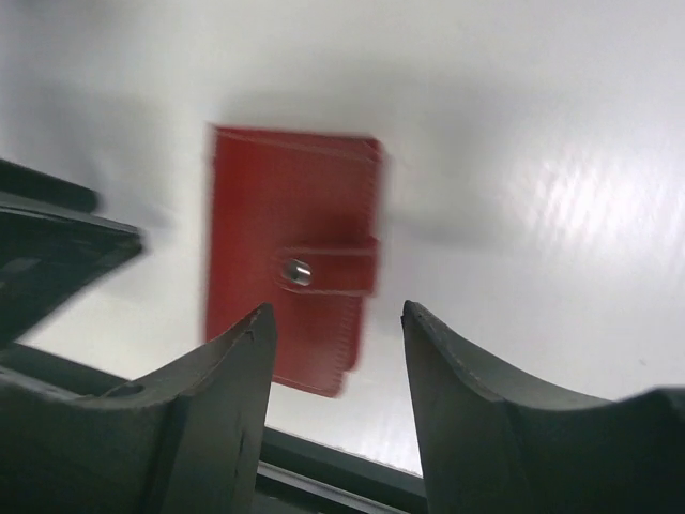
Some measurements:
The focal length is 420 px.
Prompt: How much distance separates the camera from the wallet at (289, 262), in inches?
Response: Approximately 7.0 in

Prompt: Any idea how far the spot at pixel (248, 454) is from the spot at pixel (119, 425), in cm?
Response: Approximately 6.7 cm

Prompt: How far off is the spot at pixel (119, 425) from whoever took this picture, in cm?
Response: Approximately 4.6 cm

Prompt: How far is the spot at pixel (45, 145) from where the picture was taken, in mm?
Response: Approximately 221 mm

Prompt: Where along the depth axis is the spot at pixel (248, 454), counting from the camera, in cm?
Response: Approximately 10.5 cm

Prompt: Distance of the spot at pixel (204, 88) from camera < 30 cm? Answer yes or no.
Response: Yes

